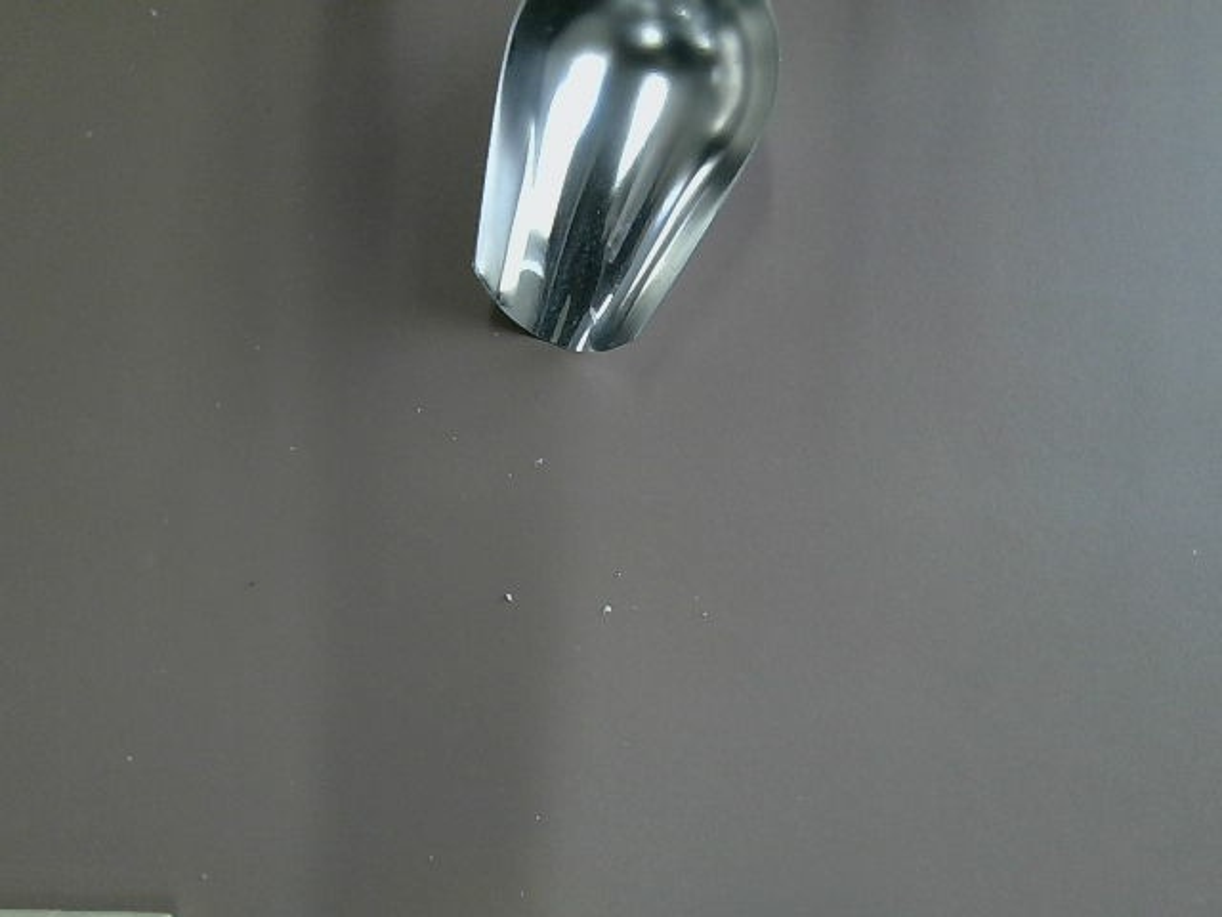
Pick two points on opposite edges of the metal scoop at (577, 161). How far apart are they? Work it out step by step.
Actual size: about 8.8 cm
Opposite edges: (491, 149), (731, 184)
Size in pixels = sqrt((731 - 491)^2 + (184 - 149)^2) = 243 px
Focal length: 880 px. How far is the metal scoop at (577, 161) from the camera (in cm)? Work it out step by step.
Distance = focal length * actual size / size in pixels = 880 * 8.8 / 243 = 31.9 cm
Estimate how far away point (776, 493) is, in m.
0.343
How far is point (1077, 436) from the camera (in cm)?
33.4
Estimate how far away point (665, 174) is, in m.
0.324
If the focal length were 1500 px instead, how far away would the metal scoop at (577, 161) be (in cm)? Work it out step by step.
Distance = focal length * actual size / size in pixels = 1500 * 8.8 / 243 = 54.3 cm
